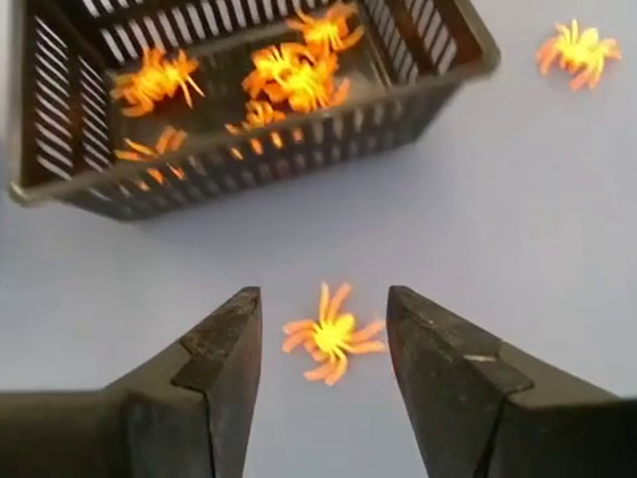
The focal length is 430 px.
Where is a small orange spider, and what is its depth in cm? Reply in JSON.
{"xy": [147, 85], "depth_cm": 19.8}
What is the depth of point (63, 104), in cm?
16.9
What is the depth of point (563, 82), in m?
0.183
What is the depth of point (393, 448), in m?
0.143
